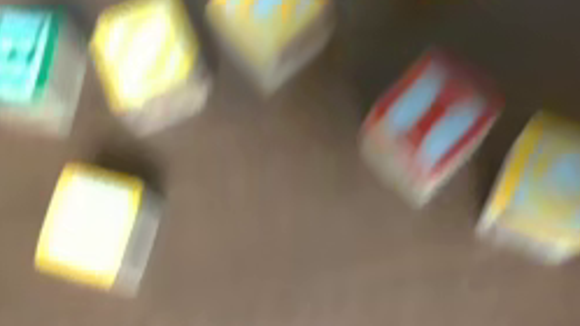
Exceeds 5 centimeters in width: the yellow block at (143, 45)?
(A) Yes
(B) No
B
